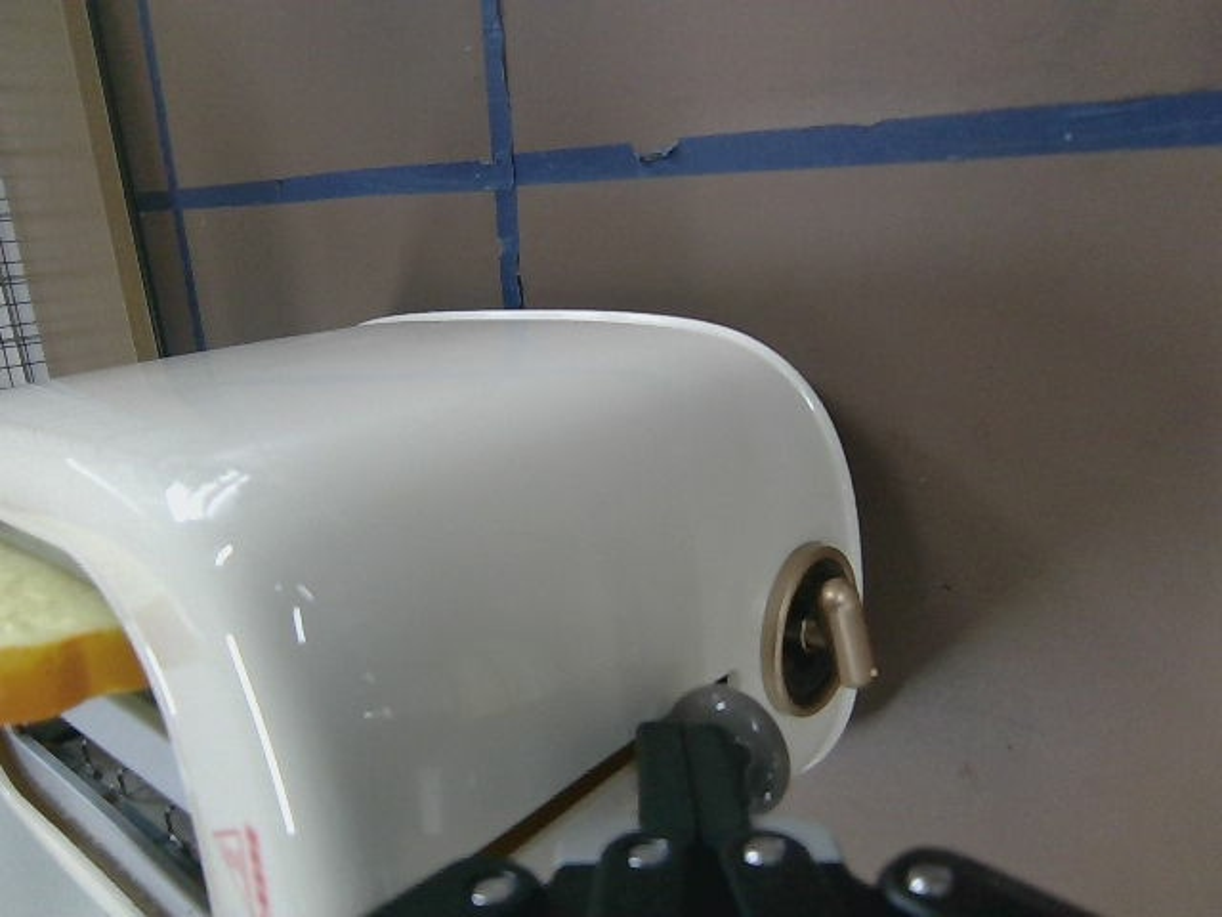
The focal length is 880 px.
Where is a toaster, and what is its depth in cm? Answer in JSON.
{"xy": [405, 554], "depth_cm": 13.7}
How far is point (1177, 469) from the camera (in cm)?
18.5
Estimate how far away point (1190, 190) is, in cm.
17.1
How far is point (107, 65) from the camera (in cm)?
45.0
